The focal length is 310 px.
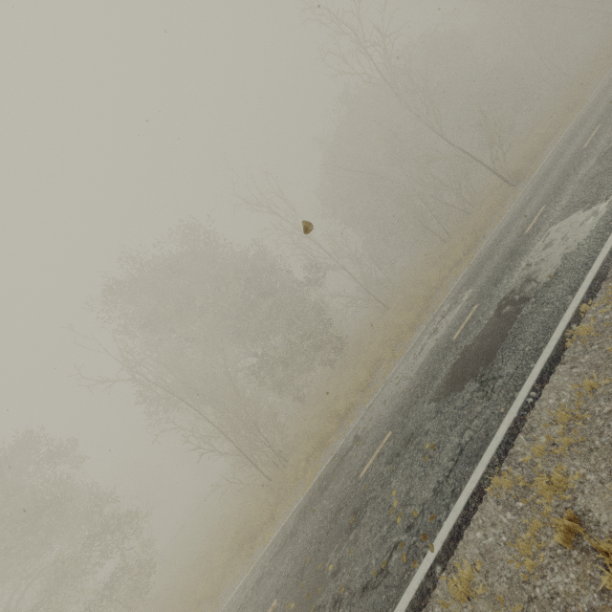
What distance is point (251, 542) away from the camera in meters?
12.9

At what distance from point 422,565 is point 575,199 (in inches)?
428

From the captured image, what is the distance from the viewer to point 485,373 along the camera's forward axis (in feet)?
23.0

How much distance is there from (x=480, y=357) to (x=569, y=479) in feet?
12.4

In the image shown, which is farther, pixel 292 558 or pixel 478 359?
pixel 292 558

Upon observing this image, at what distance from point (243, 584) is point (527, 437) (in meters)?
10.5

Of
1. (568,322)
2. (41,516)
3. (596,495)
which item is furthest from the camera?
(41,516)

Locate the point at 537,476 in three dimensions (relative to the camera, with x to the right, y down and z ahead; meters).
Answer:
(3.41, 2.51, 4.50)

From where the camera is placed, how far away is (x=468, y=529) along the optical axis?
4793 millimetres

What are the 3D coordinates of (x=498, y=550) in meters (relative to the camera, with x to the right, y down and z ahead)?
(2.66, 3.37, 4.23)

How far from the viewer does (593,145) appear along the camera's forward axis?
37.3 feet

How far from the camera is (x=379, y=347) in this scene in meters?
18.3

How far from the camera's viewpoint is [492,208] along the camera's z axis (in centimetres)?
1792

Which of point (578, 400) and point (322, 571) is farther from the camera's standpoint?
point (322, 571)

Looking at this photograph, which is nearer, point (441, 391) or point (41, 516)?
point (441, 391)

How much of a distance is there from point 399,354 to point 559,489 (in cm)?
990

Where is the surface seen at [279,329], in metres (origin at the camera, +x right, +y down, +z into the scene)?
(-2.06, 1.84, 23.97)

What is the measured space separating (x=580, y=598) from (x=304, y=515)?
813 cm

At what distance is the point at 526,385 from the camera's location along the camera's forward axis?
576cm

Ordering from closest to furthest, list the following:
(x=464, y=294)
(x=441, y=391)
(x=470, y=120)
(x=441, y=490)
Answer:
(x=441, y=490) → (x=441, y=391) → (x=464, y=294) → (x=470, y=120)

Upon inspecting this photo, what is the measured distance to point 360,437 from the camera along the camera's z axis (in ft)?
34.6
